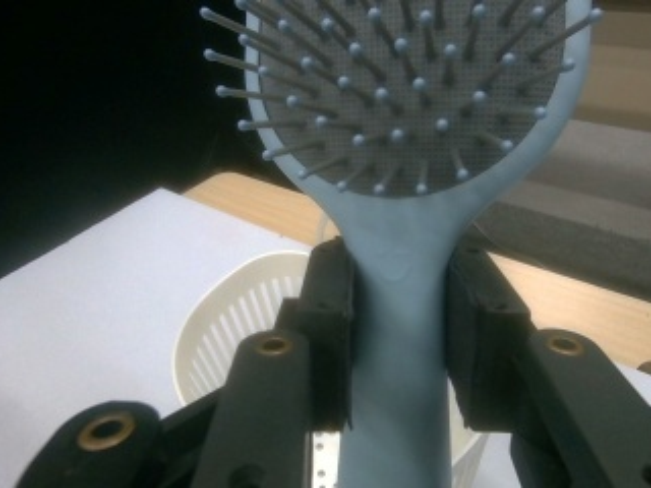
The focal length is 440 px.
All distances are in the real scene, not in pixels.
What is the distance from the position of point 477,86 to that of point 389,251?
0.035 meters

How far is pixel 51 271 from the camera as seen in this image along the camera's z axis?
1.493 ft

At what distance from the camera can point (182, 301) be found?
40.4cm

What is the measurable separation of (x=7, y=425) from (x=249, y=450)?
358mm

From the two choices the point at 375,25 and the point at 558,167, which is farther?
the point at 558,167

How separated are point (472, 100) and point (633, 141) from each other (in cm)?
246.3

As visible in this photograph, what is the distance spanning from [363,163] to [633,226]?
1792mm

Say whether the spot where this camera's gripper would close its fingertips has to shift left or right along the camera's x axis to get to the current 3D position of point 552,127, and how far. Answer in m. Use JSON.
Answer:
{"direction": "right", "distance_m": 0.026}

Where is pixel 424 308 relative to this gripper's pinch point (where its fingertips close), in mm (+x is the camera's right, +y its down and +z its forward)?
(4, 7, -22)

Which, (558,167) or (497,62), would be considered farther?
(558,167)

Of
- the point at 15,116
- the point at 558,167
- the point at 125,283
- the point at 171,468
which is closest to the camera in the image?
the point at 171,468

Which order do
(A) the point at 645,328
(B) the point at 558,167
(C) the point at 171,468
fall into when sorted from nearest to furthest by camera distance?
(C) the point at 171,468 < (A) the point at 645,328 < (B) the point at 558,167

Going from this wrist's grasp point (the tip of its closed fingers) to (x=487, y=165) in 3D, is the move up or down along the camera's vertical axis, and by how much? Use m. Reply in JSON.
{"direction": "up", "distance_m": 0.022}

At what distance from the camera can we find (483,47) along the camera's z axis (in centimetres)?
7.8

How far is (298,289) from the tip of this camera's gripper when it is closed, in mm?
177

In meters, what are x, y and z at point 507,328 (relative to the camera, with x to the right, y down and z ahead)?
(0.031, 0.014, 0.072)

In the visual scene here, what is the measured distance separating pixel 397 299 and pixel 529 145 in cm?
3.9

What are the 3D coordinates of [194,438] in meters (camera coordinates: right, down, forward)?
(-0.019, 0.029, 0.067)

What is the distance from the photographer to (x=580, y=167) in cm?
187.2

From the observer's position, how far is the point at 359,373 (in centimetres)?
9.3

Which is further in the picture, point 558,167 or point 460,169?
point 558,167

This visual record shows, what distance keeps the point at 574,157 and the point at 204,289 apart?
202.4 cm

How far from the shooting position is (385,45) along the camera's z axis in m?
0.081

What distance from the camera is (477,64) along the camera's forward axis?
79 millimetres

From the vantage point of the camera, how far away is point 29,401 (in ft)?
1.099

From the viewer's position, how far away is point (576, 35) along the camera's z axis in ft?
0.247

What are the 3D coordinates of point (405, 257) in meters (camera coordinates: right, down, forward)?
(0.016, 0.003, 0.089)
